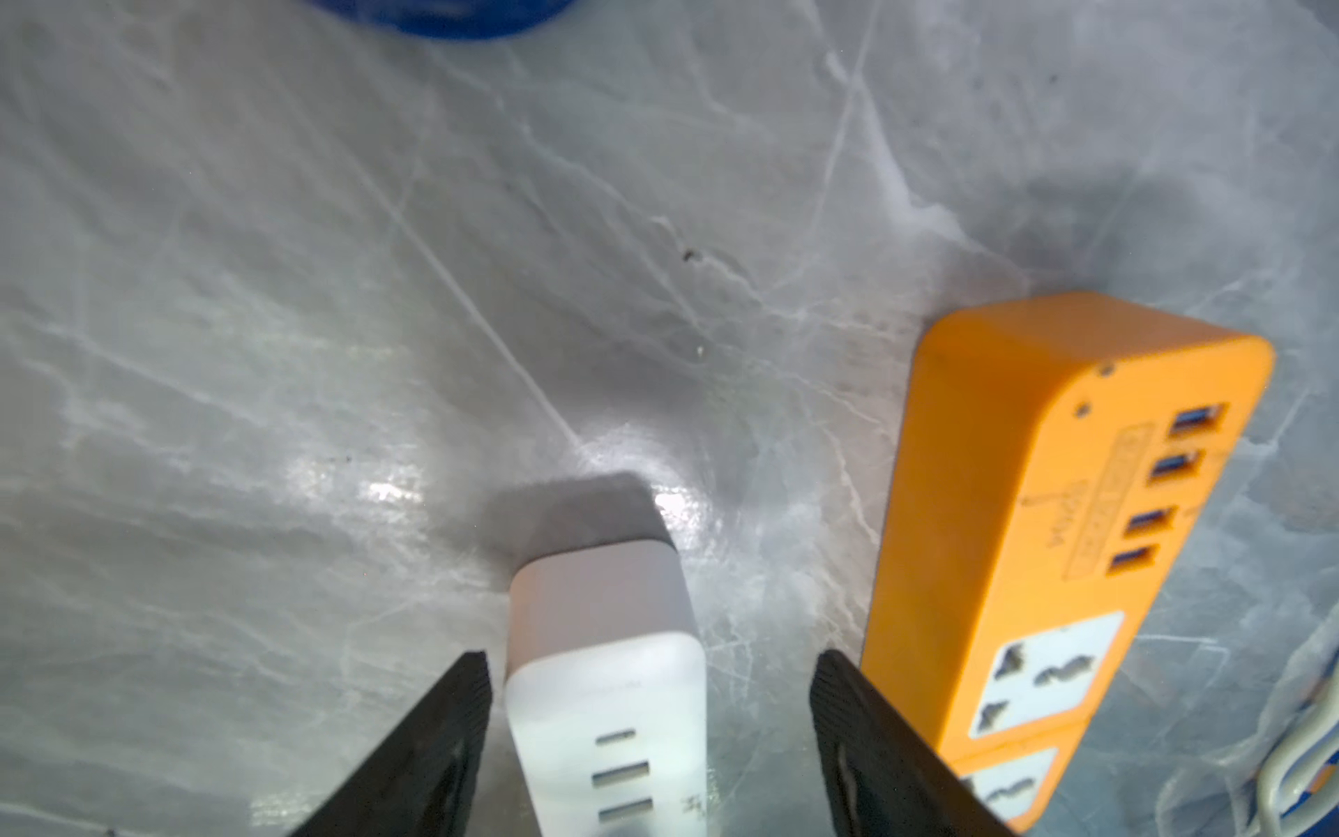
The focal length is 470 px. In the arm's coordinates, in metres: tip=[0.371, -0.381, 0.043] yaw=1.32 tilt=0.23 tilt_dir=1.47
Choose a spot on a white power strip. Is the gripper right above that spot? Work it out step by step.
White power strip: pixel (609, 653)
Spot straight below the gripper: (655, 677)
Error right in the picture ≈ -0.009 m
Error up in the picture ≈ 0.011 m
Picture right, in the arm's axes = (cos(yaw), sin(yaw)) = (cos(1.32), sin(1.32)) = (0.248, 0.969)
Picture up, in the arm's axes = (-sin(yaw), cos(yaw)) = (-0.969, 0.248)
Move = error right · picture right + error up · picture up = -0.009 · (0.248, 0.969) + 0.011 · (-0.969, 0.248) = (-0.013, -0.006) m
New position = tip + move = (0.371, -0.381) + (-0.013, -0.006) = (0.358, -0.387) m
Distance to move = √((-0.013)² + (-0.006)²) = 0.014 m
Lined up (within 0.02 m)? 0.014 < 0.02, so yes
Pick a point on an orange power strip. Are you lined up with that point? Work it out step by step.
Orange power strip: pixel (1051, 508)
Spot straight below the gripper: (655, 677)
Error right in the picture ≈ 0.074 m
Error up in the picture ≈ 0.033 m
Picture right, in the arm's axes = (cos(yaw), sin(yaw)) = (cos(1.32), sin(1.32)) = (0.248, 0.969)
Picture up, in the arm's axes = (-sin(yaw), cos(yaw)) = (-0.969, 0.248)
Move = error right · picture right + error up · picture up = 0.074 · (0.248, 0.969) + 0.033 · (-0.969, 0.248) = (-0.014, 0.080) m
New position = tip + move = (0.371, -0.381) + (-0.014, 0.080) = (0.357, -0.301) m
Distance to move = √((-0.014)² + 0.080²) = 0.081 m
Lined up (within 0.02 m)? 0.081 ≥ 0.02, so no
